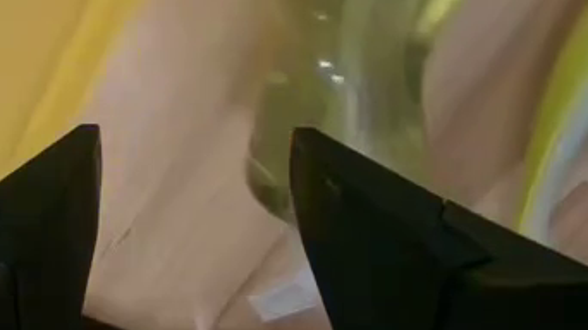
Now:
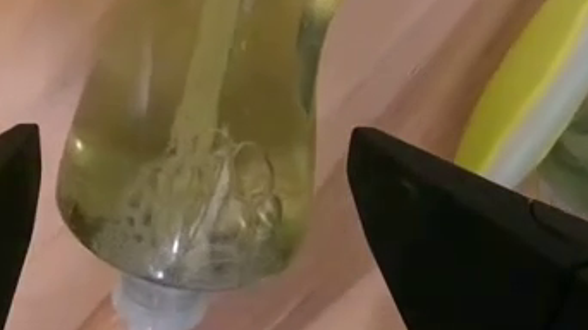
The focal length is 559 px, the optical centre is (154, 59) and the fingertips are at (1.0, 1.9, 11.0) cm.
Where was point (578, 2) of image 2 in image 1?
out of view
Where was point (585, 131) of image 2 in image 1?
out of view
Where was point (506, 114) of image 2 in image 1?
[573, 83]
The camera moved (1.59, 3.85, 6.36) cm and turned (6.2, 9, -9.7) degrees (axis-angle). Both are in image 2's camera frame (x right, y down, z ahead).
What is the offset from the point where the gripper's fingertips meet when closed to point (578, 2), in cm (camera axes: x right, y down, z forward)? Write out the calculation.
Same point in image 1: out of view, so can't triangulate
Depth ≈ 15.0 cm
Right of the camera = (x - centre x) · depth / focal length = (578 - 154) · 15.0 / 559 = 11.4 cm
Down from the camera = (y - centre y) · depth / focal length = (2 - 59) · 15.0 / 559 = -1.5 cm
Offset = (right, down, depth) - fingertips = (11.4, -1.5, 15.0) - (1.0, 1.9, 11.0) = (10.4, -3.4, 4.0) cm
Between the fingers? no
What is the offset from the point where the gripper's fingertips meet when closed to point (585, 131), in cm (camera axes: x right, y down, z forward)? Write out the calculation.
Same point in image 1: out of view, so can't triangulate
Depth ≈ 16.7 cm
Right of the camera ≈ 13.1 cm
Down from the camera ≈ 2.2 cm
Offset = (right, down, depth) - fingertips = (13.1, 2.2, 16.7) - (1.0, 1.9, 11.0) = (12.1, 0.3, 5.7) cm
Between the fingers? no
